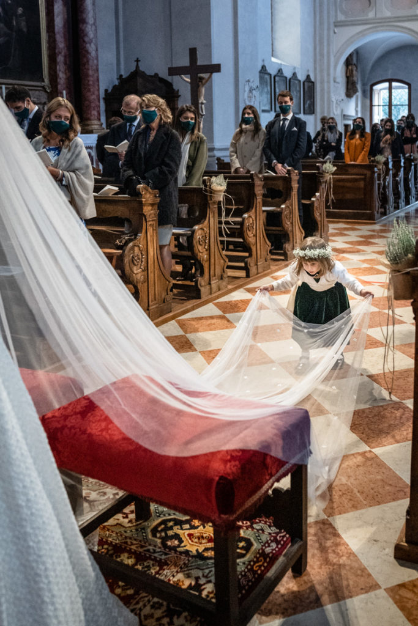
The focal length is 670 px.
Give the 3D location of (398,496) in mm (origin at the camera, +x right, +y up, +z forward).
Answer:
(726, -704, 2559)

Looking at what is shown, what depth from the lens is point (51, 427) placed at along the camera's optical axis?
1968 millimetres

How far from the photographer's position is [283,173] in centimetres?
771

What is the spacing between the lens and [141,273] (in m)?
5.02

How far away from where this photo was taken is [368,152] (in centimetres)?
1185

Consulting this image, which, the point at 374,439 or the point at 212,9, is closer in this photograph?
the point at 374,439

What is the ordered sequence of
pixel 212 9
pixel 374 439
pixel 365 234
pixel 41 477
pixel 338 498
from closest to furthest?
pixel 41 477
pixel 338 498
pixel 374 439
pixel 365 234
pixel 212 9

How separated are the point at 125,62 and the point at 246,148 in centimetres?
551

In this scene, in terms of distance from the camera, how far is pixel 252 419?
75.4 inches

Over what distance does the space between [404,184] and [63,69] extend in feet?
21.3

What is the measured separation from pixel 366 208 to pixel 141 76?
454 centimetres

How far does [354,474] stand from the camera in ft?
8.96

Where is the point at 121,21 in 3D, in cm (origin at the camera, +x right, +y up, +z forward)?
(-161, 538, 1227)

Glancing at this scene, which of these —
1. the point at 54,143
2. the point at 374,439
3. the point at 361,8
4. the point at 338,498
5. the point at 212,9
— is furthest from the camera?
the point at 361,8

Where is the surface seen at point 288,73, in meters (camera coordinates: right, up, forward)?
(1.87, 5.62, 15.62)

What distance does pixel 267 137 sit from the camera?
790 cm

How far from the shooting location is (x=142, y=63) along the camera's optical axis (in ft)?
40.2

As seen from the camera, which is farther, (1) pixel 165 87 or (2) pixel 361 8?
(2) pixel 361 8

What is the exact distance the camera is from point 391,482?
2664mm

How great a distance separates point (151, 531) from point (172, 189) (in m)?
3.43

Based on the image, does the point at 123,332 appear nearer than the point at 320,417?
Yes

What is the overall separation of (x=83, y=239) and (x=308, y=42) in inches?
645

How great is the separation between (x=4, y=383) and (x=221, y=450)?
57cm
